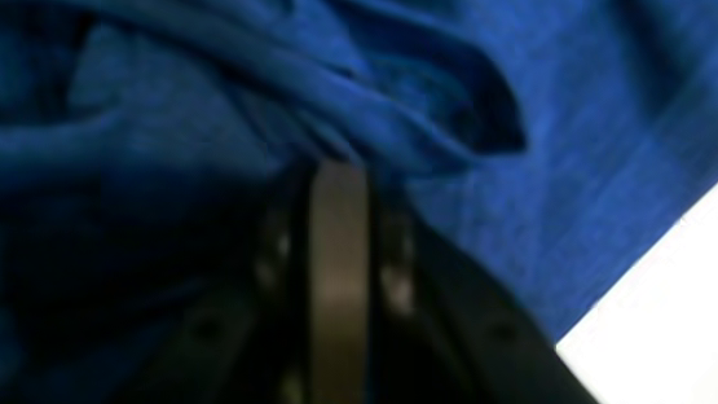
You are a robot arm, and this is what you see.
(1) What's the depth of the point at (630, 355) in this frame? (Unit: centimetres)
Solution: 17.2 centimetres.
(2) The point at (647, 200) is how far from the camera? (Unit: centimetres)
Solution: 16.2 centimetres.
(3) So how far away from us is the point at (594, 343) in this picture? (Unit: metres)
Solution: 0.170 metres.
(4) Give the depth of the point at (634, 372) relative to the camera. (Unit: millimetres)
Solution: 173 millimetres.
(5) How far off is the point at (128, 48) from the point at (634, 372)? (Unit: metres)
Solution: 0.136 metres.
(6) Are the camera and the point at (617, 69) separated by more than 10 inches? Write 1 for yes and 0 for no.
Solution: 0
